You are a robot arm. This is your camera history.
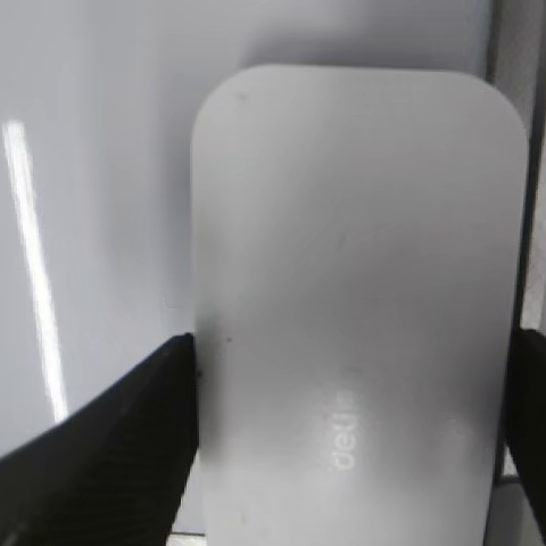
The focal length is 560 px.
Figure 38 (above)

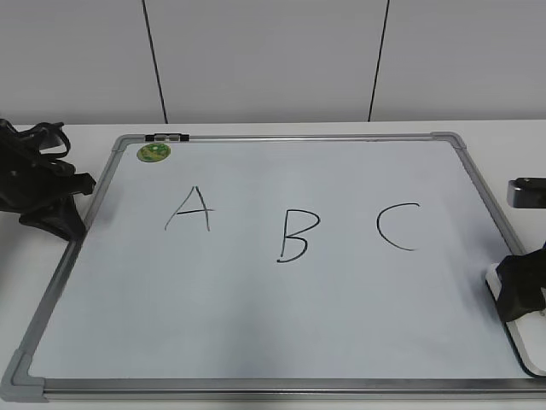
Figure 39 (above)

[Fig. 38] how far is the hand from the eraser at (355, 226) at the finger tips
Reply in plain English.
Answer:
3.5 centimetres in a straight line.
